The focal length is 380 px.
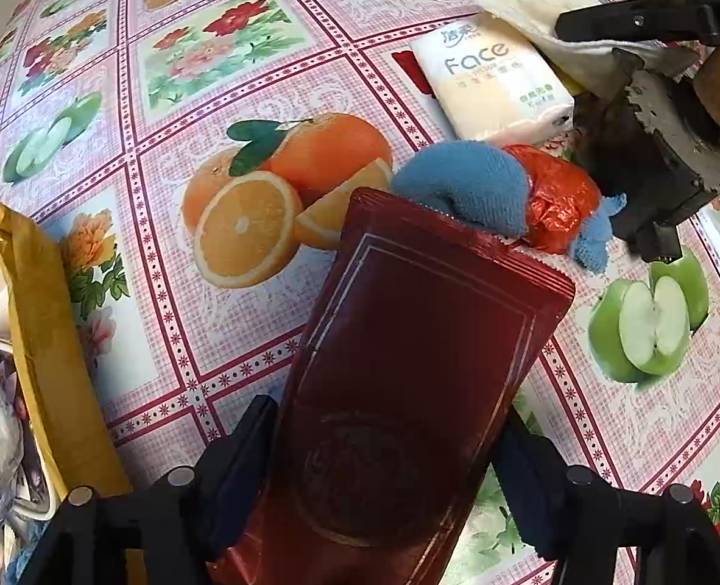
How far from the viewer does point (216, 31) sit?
0.177 meters

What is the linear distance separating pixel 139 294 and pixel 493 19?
19.0cm

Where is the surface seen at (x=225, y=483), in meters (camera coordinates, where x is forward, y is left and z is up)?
(0.074, 0.032, -0.043)

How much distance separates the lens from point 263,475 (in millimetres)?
94

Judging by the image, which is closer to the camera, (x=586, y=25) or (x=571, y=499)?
(x=571, y=499)

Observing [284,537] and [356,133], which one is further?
[356,133]

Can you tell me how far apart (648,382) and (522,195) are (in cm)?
9.6

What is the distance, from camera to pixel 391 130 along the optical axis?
0.151 meters

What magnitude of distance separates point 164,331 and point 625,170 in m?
0.186

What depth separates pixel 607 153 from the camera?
0.379 feet

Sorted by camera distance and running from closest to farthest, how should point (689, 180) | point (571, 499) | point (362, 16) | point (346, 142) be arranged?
1. point (571, 499)
2. point (689, 180)
3. point (346, 142)
4. point (362, 16)

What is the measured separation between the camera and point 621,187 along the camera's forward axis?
0.113 meters

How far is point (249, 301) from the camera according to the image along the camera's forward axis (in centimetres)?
13.4

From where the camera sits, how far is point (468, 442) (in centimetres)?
8.9

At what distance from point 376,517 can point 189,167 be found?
15.5 centimetres

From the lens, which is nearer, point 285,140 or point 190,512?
point 190,512

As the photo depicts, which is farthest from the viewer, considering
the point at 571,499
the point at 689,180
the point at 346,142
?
the point at 346,142

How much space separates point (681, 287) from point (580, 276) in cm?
6.2

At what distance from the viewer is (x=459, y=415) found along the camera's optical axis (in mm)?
91

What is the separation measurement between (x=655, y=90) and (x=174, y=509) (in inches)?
7.74

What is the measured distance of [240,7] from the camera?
183 millimetres

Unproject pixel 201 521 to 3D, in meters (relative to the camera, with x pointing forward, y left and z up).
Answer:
(0.065, 0.035, -0.049)

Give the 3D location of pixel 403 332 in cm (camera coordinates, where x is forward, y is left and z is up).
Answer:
(9.6, -1.1, -1.0)
